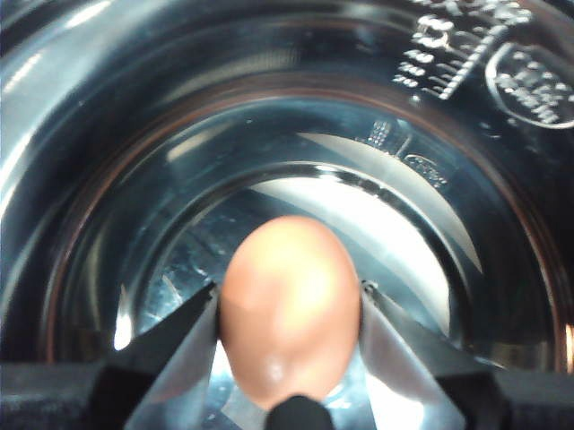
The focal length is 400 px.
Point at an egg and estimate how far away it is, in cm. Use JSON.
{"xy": [290, 299], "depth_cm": 10.7}
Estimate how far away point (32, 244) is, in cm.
11.9
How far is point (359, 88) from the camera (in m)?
0.142
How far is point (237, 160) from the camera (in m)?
0.172
